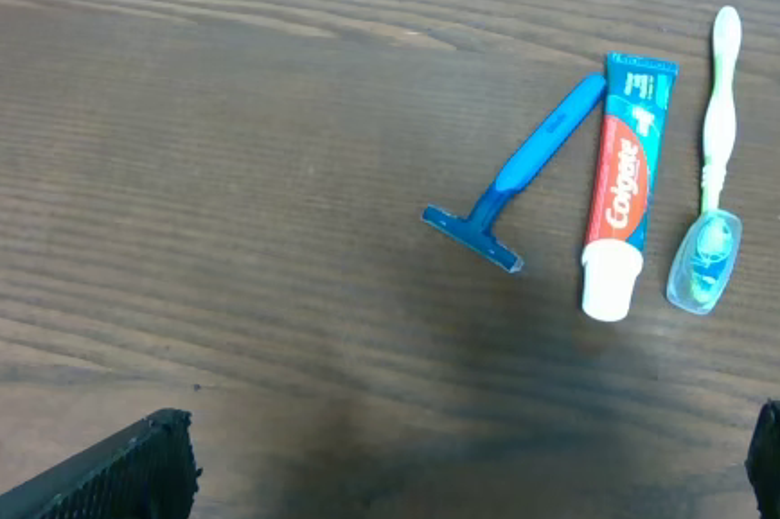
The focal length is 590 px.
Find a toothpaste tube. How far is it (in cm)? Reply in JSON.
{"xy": [642, 78], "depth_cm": 27.4}
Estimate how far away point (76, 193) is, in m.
0.24
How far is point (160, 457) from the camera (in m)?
0.09
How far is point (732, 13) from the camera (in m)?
0.31
